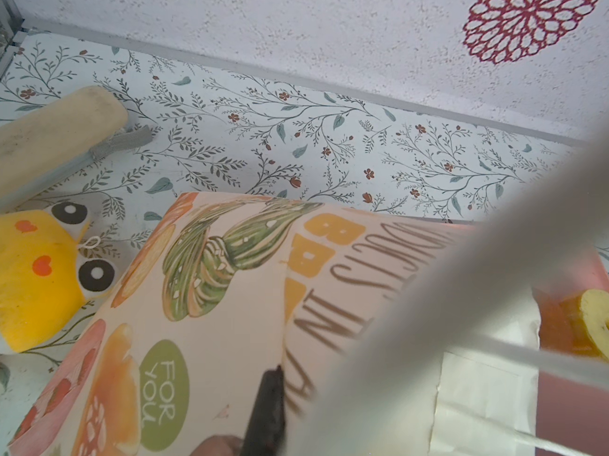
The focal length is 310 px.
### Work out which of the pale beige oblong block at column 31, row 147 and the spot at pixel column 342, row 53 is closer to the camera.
The pale beige oblong block at column 31, row 147

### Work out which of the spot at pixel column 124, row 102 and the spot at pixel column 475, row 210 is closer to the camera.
The spot at pixel column 124, row 102

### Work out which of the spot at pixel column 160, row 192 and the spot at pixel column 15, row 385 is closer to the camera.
The spot at pixel column 15, row 385

